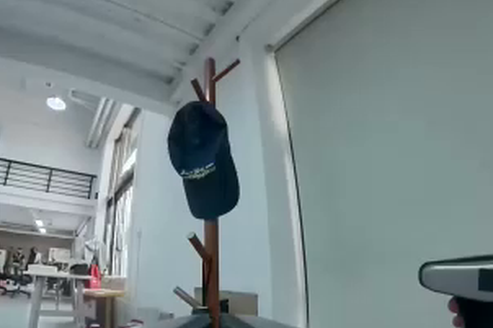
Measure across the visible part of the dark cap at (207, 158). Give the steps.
Actual size ~ 14.2 cm
Endpoints: (173, 166), (230, 154)
Size in the image = sqrt((230 - 173)**2 + (166 - 154)**2) = 58 px
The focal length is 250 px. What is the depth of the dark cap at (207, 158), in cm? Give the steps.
Depth = focal length * actual size / size in the image = 250 * 14.2 / 58 = 61.2 cm
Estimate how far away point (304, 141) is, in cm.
142.9
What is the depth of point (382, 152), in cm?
101.6
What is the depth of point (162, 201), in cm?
247.3
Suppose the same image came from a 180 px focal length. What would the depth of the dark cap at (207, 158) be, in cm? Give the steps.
Depth = focal length * actual size / size in the image = 180 * 14.2 / 58 = 44.1 cm
